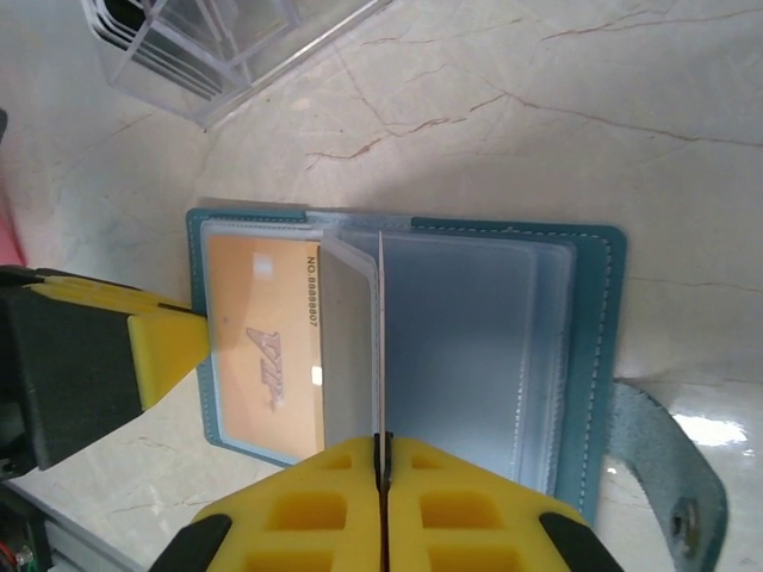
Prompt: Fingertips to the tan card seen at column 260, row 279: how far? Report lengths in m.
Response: 0.097

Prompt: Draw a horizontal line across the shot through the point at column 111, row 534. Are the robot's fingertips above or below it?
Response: above

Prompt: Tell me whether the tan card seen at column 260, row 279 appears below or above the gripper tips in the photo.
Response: above

